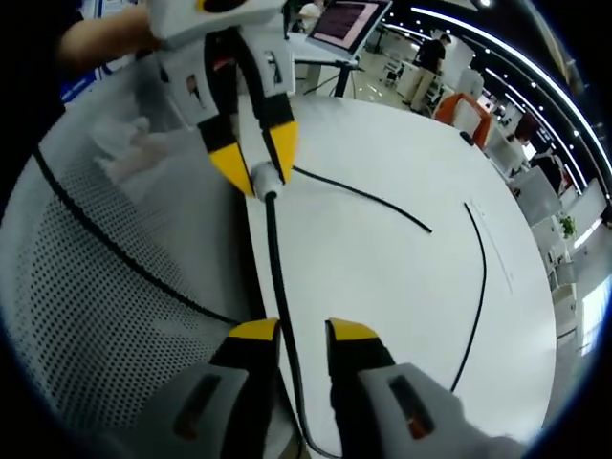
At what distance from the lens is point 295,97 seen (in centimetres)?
51.1

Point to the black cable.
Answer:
(276,258)

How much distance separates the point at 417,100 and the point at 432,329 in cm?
377.4

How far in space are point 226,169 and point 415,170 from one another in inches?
17.49

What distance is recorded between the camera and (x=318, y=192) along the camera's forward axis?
32.3 cm

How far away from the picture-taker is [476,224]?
379 millimetres

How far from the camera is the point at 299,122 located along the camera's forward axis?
1.406ft

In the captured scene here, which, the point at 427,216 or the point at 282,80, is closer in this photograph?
the point at 282,80

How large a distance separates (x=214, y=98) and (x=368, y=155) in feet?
1.22

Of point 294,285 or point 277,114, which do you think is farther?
point 294,285

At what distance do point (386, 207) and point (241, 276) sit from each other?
0.27 m

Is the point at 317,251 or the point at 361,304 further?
the point at 317,251

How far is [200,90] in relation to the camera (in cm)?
8.9

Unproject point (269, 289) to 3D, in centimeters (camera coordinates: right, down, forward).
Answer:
(-4.4, 7.0, 23.3)

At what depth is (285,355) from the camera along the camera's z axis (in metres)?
0.20

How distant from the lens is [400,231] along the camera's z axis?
1.029ft

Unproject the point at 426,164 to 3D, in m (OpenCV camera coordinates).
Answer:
(0.322, -0.178, 0.449)

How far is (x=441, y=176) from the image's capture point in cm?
44.0
